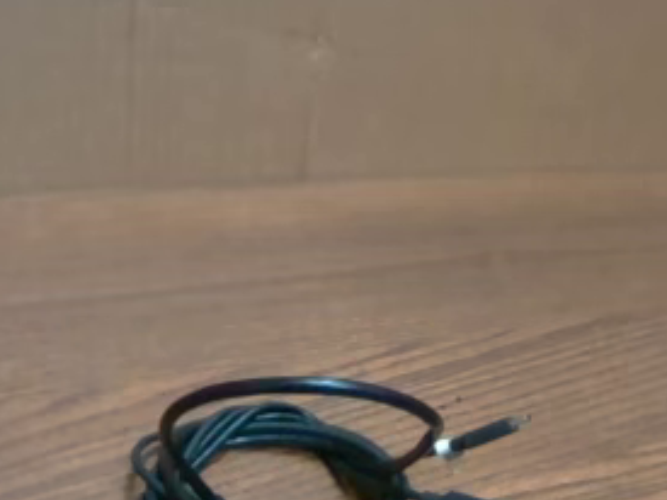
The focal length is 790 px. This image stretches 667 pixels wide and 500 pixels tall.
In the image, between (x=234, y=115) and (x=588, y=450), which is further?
(x=234, y=115)

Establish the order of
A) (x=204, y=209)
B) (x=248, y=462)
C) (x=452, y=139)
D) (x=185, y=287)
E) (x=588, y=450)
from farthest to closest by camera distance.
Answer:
1. (x=452, y=139)
2. (x=204, y=209)
3. (x=185, y=287)
4. (x=588, y=450)
5. (x=248, y=462)

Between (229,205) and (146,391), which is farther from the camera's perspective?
(229,205)

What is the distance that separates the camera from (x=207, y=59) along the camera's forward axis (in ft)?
1.997

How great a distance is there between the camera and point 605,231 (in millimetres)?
667

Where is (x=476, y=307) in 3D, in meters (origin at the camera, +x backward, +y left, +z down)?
(-0.520, -0.095, 0.038)

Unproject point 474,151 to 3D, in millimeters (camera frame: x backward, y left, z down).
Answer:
(-746, -133, -92)

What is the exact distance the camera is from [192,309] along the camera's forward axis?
18.74 inches

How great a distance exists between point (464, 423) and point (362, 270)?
0.168 meters

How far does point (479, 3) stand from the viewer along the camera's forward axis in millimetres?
684

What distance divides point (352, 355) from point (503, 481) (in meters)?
0.119

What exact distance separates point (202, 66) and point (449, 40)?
218 millimetres

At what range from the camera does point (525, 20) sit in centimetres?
70.9

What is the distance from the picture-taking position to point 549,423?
0.414 meters

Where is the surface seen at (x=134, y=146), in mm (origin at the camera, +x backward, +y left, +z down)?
(-613, 152, -78)

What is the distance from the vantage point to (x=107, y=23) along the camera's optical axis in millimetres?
570

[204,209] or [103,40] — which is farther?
[204,209]

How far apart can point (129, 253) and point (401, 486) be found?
0.288m

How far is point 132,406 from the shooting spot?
38.9 cm

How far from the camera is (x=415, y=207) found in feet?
2.168

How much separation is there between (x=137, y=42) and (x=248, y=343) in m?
0.260

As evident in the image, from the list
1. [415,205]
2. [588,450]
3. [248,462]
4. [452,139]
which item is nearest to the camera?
[248,462]

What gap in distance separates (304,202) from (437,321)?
191 millimetres
